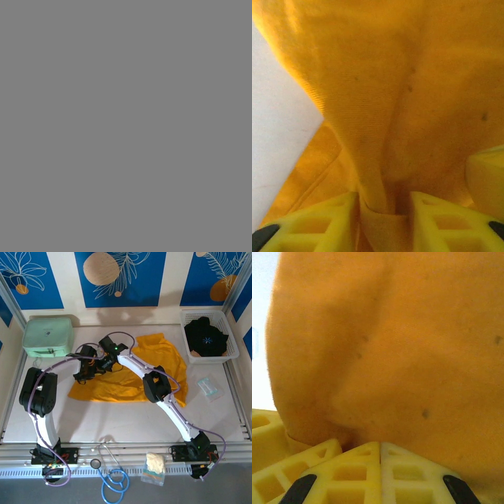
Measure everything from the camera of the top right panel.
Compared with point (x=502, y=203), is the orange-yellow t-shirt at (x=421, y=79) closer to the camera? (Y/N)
N.
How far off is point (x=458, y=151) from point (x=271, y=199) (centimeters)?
10.4 centimeters.
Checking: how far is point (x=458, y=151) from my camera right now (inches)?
3.9 inches.
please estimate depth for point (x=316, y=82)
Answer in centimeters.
8.9 centimeters.
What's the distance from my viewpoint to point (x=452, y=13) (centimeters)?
9.0 centimeters.
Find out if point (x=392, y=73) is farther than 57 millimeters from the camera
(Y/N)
Y.
